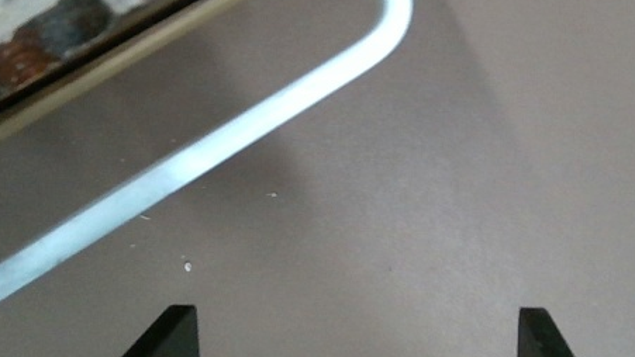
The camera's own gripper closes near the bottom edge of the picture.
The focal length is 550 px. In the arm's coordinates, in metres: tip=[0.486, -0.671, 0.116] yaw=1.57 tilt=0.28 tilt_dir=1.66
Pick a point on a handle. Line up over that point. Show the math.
Handle: pixel (214, 159)
Going straight down, the gripper lands at: (301, 246)
Offset right in the image: about -0.042 m
Offset up in the image: about 0.049 m
Image right, in the arm's axes = (cos(yaw), sin(yaw)) = (cos(1.57), sin(1.57)) = (0.001, 1.000)
Image up, in the arm's axes = (-sin(yaw), cos(yaw)) = (-1.000, 0.001)
Move = offset right * image right + offset up * image up = -0.042 * (0.001, 1.000) + 0.049 * (-1.000, 0.001) = (-0.049, -0.042) m
Goal = tip + move = (0.486, -0.671) + (-0.049, -0.042) = (0.437, -0.713) m
Distance to move = sqrt((-0.049)^2 + (-0.042)^2) = 0.065 m
Lined up already (within 0.02 m)? 0.065 >= 0.02, so no
